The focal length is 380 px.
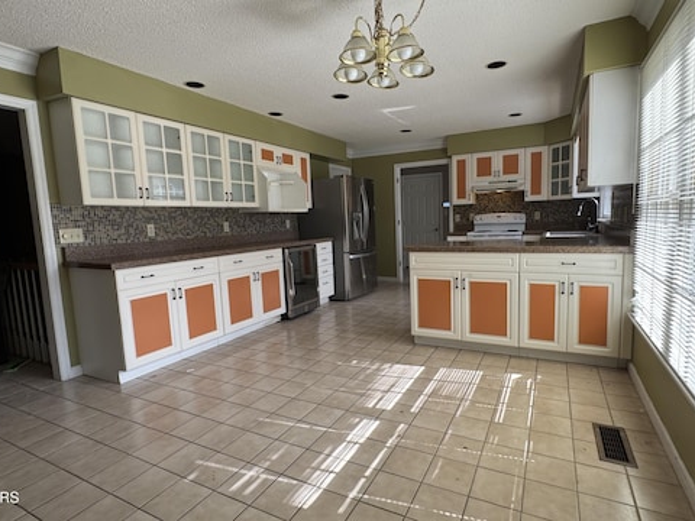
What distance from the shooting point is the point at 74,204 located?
3.05m

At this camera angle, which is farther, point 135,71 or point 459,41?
point 135,71

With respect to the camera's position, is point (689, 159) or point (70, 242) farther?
point (70, 242)

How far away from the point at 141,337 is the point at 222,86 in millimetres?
2300

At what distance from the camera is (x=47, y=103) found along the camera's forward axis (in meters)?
3.00

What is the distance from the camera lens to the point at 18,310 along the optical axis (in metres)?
3.65

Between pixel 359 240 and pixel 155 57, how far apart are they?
11.1 ft

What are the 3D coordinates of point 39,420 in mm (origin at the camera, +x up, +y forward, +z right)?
(-994, 2496, -1898)

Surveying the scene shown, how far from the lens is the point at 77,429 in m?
2.35

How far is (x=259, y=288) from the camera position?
416cm

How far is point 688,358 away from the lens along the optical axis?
58.6 inches

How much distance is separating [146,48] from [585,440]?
12.2ft

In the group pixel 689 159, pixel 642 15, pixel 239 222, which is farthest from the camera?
pixel 239 222

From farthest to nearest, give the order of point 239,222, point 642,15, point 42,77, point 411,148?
point 411,148 > point 239,222 > point 42,77 > point 642,15

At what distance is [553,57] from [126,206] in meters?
3.76

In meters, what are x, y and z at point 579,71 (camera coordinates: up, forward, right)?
(1.56, 3.01, 1.93)

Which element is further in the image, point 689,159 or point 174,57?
point 174,57

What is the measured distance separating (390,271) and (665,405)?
16.8 feet

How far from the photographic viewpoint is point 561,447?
1846 millimetres

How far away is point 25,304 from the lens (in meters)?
3.56

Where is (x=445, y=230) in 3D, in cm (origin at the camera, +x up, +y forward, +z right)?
(50, 630, 168)

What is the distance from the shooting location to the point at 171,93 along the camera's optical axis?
354cm

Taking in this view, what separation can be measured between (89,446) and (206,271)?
5.48 ft
